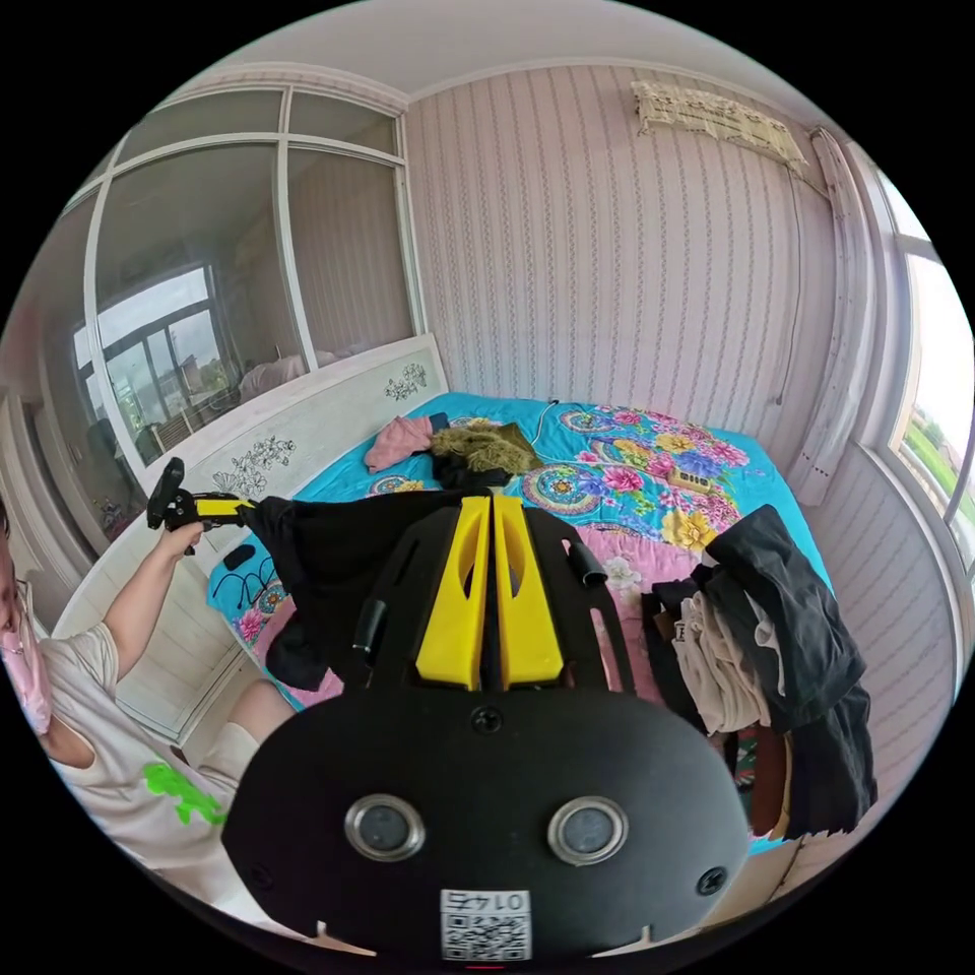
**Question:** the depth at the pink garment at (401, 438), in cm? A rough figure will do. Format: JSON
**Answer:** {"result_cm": 150}

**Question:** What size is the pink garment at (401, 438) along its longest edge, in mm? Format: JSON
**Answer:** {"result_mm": 418}

